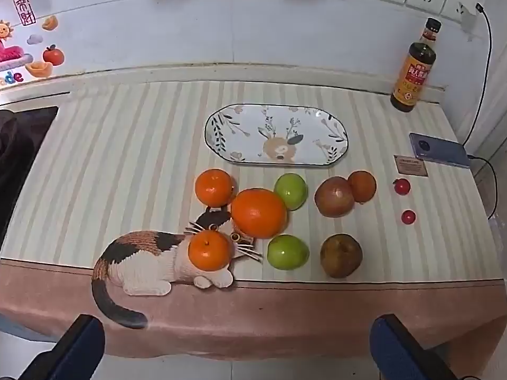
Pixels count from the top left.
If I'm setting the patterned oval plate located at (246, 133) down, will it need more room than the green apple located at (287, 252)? Yes
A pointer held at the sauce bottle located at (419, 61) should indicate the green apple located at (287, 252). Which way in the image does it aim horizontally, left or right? Left
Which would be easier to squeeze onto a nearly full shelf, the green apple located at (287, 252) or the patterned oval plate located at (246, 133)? The green apple
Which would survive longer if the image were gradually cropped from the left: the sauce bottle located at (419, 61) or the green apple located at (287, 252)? The sauce bottle
